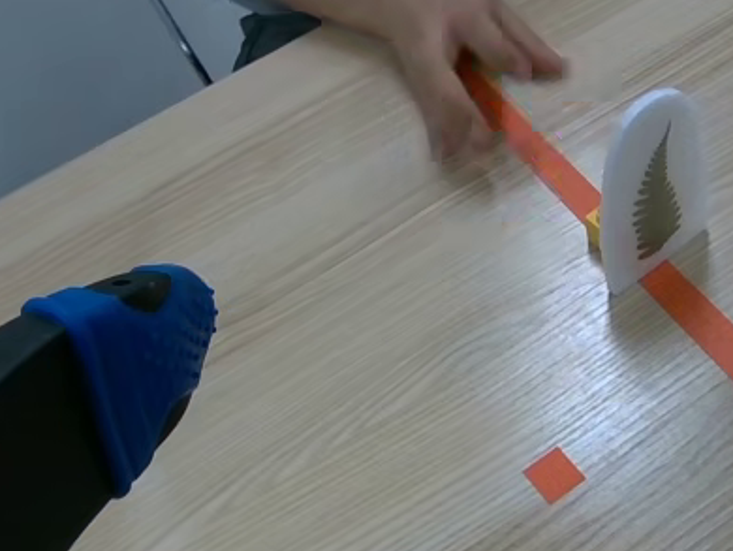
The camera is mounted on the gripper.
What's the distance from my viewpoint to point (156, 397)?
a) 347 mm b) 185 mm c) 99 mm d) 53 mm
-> c
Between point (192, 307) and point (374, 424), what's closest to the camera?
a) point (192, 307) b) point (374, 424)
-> a
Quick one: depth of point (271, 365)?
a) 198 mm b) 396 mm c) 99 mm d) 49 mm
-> b
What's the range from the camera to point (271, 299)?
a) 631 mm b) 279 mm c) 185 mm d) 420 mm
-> d
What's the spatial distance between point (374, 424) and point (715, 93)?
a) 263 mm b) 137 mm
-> a
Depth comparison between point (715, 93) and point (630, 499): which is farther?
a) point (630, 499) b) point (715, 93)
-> b
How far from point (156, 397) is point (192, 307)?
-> 13 mm
